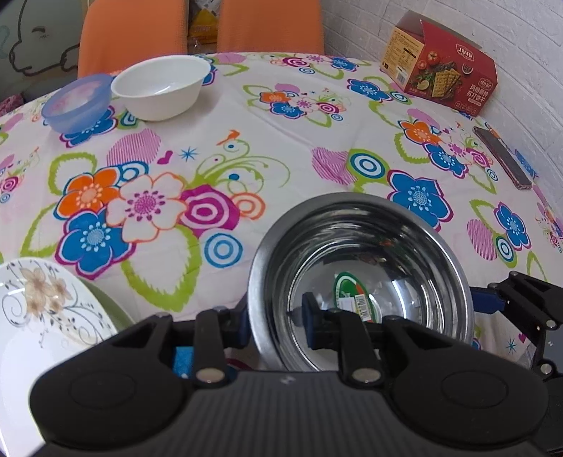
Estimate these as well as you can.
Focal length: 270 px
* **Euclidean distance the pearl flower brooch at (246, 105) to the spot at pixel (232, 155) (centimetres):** No pearl flower brooch in this image.
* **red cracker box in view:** True.
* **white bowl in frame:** True.
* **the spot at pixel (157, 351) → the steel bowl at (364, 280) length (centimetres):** 14.2
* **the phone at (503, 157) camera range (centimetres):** 35.9
